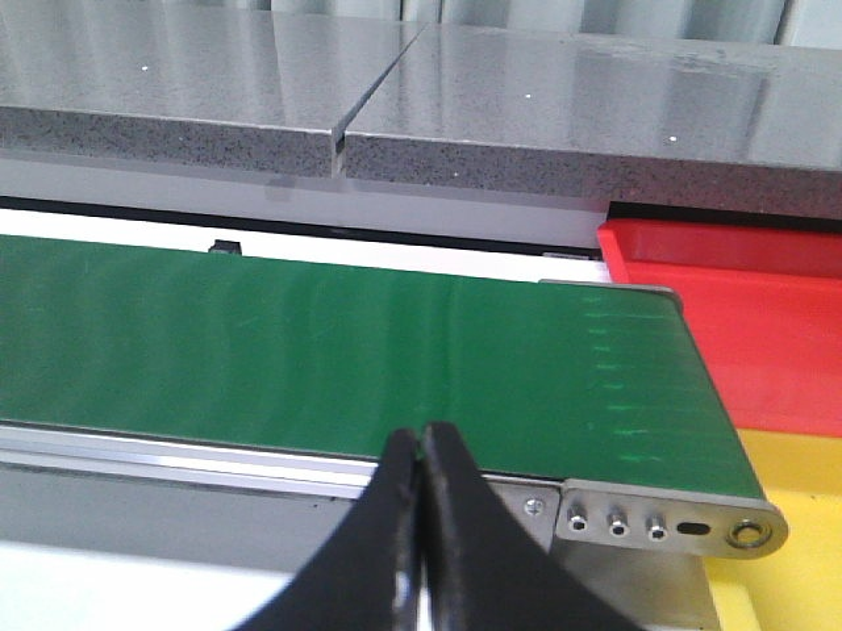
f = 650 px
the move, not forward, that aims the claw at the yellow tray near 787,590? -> right by 6.2 in, down by 5.7 in
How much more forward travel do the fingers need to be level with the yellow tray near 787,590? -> approx. 4.9 in
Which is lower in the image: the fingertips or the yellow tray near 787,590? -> the yellow tray near 787,590
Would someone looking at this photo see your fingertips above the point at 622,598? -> yes
